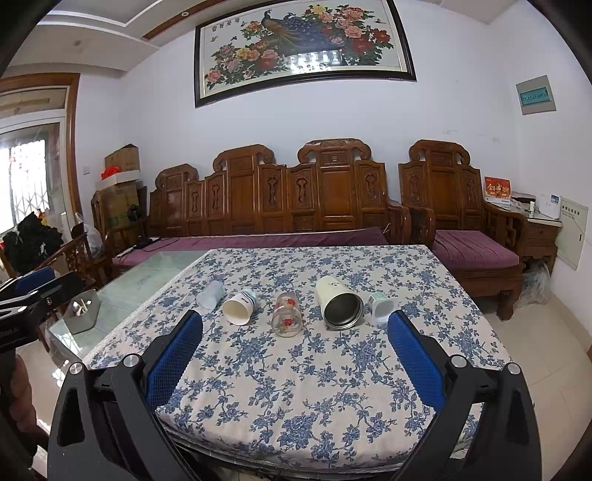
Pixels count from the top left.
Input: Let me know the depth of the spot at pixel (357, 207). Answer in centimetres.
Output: 152.2 cm.
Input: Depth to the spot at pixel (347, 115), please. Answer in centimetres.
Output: 141.3 cm.
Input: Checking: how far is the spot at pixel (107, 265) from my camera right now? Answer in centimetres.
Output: 154.6 cm.
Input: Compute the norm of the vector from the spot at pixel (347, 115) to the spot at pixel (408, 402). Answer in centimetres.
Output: 167.8 cm.
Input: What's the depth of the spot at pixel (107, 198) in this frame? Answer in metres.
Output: 1.587 m.
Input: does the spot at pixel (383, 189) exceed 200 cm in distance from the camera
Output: No.
